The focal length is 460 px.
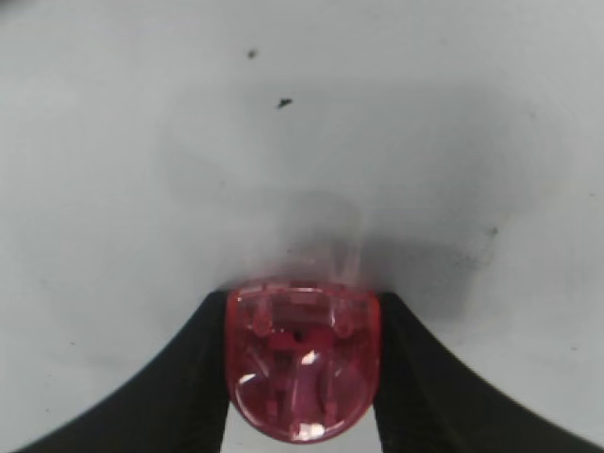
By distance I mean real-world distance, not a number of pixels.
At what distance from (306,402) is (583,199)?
7.7 centimetres

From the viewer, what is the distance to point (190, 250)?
0.366 ft

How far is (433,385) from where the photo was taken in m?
0.076

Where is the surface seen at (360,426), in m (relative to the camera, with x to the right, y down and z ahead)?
(0.017, 0.064, 0.137)

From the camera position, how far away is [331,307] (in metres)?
0.103

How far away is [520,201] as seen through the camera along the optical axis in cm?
10.3

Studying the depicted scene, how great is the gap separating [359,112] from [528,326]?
7.1 centimetres

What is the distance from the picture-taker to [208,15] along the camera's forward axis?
8.8cm

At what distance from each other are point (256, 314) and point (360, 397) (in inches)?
1.23

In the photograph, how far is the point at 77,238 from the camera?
111 mm

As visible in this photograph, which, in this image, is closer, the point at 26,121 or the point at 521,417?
the point at 521,417

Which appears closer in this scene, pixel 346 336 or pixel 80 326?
pixel 346 336

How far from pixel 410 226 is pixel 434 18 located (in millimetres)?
44

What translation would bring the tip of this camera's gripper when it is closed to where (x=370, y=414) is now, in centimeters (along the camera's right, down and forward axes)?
(2.1, 3.4, 1.4)

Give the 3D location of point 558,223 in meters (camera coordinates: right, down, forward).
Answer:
(0.057, 0.003, 0.105)

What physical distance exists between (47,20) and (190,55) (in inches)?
1.08

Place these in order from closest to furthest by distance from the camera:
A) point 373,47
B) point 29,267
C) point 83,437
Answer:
point 83,437, point 373,47, point 29,267

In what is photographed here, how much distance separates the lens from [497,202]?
0.103 meters

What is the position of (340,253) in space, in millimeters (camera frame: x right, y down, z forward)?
(9, 11, 110)

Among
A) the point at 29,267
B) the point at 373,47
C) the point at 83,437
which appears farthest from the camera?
the point at 29,267

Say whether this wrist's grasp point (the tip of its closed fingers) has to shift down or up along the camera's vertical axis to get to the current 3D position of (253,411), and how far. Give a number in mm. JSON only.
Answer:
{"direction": "down", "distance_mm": 22}

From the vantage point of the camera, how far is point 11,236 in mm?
112

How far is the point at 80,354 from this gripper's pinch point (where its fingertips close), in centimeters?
6.2

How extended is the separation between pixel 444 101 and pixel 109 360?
0.361ft

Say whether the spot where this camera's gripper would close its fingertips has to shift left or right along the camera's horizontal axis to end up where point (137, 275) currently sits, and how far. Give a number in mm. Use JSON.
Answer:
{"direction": "left", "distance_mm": 40}

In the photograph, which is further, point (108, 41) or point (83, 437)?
point (108, 41)

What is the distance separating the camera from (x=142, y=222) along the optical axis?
0.109 m
